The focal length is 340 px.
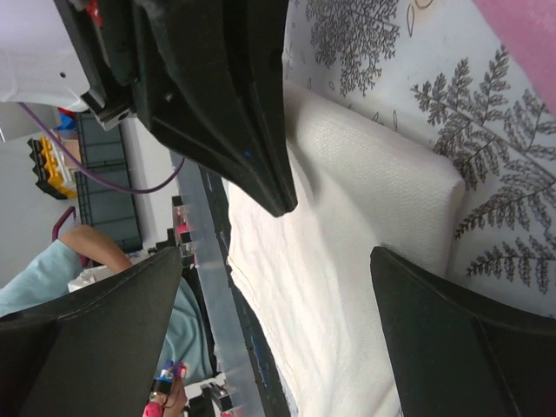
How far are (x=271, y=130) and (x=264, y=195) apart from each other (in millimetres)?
36

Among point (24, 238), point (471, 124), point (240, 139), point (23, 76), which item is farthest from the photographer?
point (24, 238)

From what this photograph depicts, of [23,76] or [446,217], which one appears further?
[23,76]

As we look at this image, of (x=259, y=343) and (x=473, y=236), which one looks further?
(x=259, y=343)

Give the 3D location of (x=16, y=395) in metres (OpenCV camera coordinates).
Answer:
(-0.047, 0.033, 0.060)

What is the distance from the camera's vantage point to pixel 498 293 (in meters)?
0.10

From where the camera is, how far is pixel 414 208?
0.370 feet

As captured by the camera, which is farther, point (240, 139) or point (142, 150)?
point (142, 150)

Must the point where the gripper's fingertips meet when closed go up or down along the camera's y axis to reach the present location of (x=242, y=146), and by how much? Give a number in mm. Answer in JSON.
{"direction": "up", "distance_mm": 46}

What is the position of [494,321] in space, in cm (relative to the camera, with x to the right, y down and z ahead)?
(4.5, 2.3, 7.0)

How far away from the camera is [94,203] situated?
7.473ft

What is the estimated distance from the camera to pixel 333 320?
20.0cm

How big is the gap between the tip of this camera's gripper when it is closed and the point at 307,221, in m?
0.06

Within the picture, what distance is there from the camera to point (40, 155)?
2.34 metres

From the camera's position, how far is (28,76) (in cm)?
37.0

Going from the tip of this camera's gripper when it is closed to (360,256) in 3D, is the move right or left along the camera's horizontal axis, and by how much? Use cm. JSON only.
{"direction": "right", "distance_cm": 4.0}

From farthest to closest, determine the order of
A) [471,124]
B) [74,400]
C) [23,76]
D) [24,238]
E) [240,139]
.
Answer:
[24,238], [23,76], [240,139], [471,124], [74,400]

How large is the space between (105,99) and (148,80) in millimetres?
38

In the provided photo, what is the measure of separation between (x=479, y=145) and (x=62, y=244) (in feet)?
4.08

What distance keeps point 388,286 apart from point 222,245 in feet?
1.28

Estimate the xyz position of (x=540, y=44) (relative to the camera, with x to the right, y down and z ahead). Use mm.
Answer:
(58, -37, 74)

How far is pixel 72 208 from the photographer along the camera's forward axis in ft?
7.70

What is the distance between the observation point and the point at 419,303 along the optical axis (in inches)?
3.89

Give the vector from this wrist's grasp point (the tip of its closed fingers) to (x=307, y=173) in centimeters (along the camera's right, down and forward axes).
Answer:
(1.7, -4.0, 3.4)

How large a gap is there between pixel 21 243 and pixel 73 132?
84.6 cm

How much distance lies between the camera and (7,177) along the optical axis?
7.922 feet

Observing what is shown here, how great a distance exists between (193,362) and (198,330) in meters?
0.10
